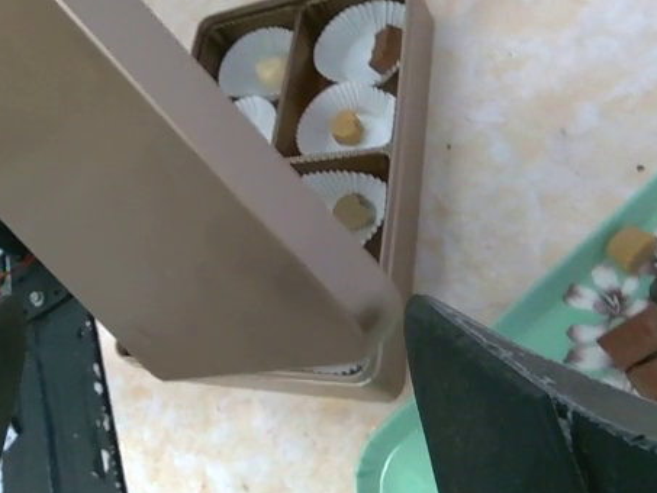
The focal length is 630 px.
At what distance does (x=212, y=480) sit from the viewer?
44.2 centimetres

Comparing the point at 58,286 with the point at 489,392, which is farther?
the point at 58,286

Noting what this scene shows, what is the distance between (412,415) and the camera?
15.65 inches

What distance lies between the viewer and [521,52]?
0.483 metres

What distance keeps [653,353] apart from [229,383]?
26.6cm

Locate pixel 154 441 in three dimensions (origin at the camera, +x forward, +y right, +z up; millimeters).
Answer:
(473, -134, -150)

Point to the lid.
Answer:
(81, 118)

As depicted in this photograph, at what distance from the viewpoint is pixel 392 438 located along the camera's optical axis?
0.398 metres

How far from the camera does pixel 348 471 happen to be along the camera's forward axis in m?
0.410

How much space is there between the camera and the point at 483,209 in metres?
0.446

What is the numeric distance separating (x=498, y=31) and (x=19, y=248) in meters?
0.472

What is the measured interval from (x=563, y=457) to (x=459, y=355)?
3.6 cm

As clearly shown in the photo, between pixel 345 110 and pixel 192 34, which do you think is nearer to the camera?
pixel 345 110

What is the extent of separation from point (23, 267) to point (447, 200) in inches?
16.35

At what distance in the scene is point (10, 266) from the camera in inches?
23.91

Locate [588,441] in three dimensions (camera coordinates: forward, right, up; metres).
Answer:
(0.082, 0.031, -0.024)

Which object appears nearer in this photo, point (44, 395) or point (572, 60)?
point (572, 60)

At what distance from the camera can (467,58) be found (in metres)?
0.499
